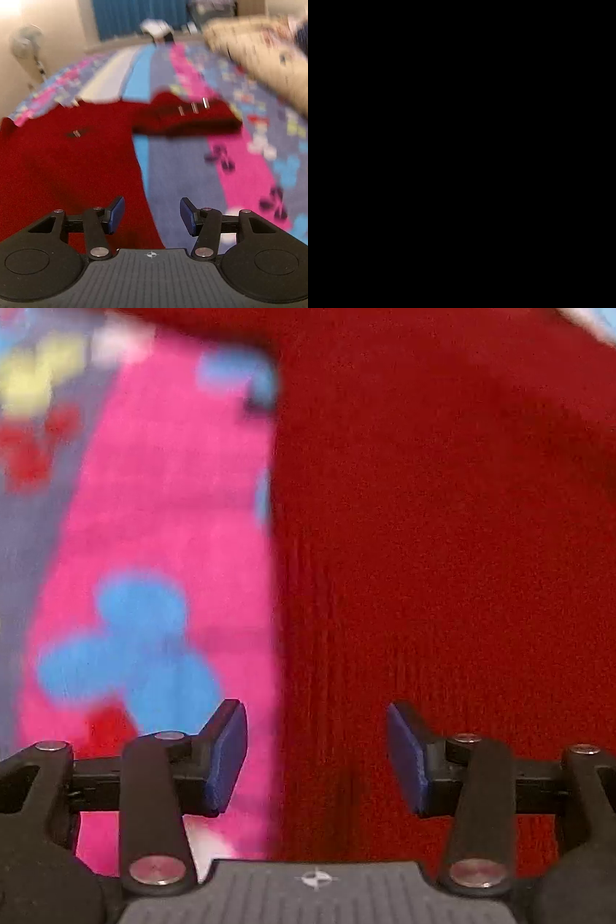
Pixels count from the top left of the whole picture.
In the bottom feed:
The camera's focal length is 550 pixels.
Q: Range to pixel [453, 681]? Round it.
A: 23 centimeters
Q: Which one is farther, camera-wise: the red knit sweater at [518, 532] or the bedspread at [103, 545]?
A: The red knit sweater
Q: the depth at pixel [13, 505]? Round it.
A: 24 centimeters
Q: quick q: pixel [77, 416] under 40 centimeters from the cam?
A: Yes
